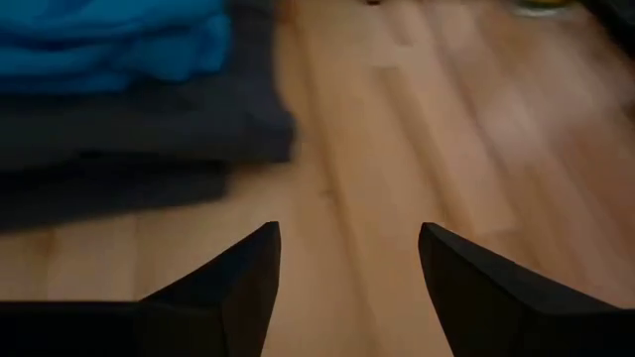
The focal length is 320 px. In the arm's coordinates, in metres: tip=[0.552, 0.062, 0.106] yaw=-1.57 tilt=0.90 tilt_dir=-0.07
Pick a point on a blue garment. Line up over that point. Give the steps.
Blue garment: pixel (82, 46)
Where the gripper would land: (320, 297)
Gap right in the image ≈ -0.132 m
Gap up in the image ≈ 0.102 m
Image right, in the arm's axes = (cos(yaw), sin(yaw)) = (cos(-1.57), sin(-1.57)) = (0.001, -1.000)
Image up, in the arm's axes = (-sin(yaw), cos(yaw)) = (1.000, 0.001)
Move = gap right × image right + gap up × image up = -0.132 × (0.001, -1.000) + 0.102 × (1.000, 0.001) = (0.102, 0.132) m
New position = tip + move = (0.552, 0.062) + (0.102, 0.132) = (0.654, 0.194) m
Distance to move = √(0.102² + 0.132²) = 0.167 m
Lined up before the move (within 0.02 m)? 0.167 ≥ 0.02, so no
